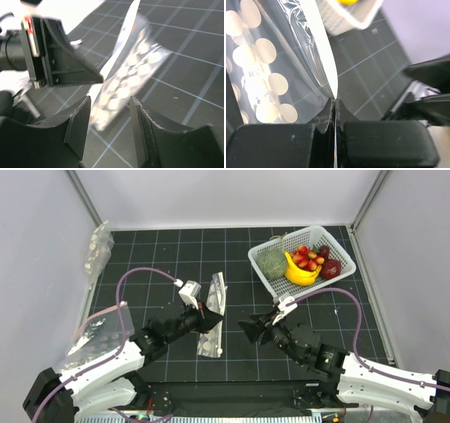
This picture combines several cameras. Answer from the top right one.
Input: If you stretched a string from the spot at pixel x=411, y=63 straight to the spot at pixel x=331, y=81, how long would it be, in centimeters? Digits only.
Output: 66
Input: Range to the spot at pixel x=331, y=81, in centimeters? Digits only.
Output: 10
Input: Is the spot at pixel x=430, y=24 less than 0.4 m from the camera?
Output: No
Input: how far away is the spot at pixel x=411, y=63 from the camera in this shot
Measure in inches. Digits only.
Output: 26
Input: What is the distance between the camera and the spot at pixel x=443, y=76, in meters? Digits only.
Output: 0.18
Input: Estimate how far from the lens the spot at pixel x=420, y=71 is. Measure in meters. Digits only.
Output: 0.17
